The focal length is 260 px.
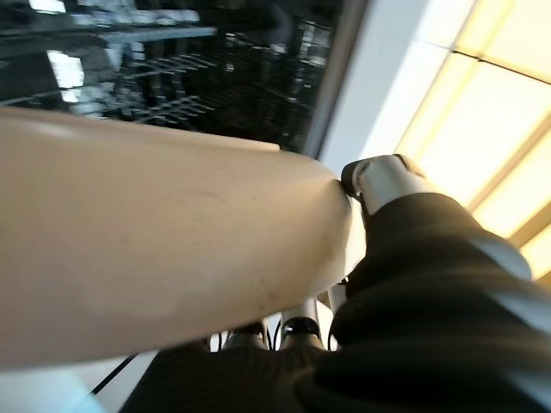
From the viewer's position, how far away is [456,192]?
2.783ft

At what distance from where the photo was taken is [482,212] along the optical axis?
2.754 feet
